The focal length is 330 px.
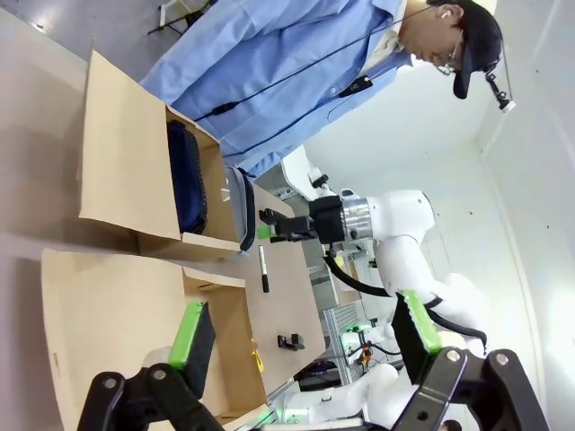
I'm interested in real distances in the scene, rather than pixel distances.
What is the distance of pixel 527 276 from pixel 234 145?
3.276m

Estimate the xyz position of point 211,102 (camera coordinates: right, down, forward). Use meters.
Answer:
(-0.162, -0.251, 0.654)

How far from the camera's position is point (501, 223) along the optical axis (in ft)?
9.663

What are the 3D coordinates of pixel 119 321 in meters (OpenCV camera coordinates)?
(-0.180, 0.108, 0.306)

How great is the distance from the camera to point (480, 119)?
2906mm

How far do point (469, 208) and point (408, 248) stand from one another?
305.5 centimetres

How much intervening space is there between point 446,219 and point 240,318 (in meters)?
3.168

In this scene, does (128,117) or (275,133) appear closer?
(128,117)

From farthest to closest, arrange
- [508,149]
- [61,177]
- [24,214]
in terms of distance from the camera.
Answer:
[508,149] → [61,177] → [24,214]

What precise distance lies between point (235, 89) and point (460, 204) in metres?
3.213

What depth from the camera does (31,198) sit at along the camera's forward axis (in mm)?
305

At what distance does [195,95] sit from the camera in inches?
25.18

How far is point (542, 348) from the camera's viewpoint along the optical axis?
2415 mm

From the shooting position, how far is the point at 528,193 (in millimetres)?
2411

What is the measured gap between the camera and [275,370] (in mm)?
758

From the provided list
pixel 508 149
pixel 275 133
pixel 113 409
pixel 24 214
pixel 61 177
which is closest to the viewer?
pixel 113 409

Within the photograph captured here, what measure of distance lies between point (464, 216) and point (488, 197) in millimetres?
375

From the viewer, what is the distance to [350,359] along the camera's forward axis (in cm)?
179.2

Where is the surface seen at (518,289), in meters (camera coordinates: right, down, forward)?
(2.378, 0.713, 2.704)

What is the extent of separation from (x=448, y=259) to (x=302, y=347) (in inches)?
107.29

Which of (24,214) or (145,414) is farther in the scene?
(24,214)

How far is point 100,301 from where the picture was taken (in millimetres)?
297

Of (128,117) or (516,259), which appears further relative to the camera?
(516,259)
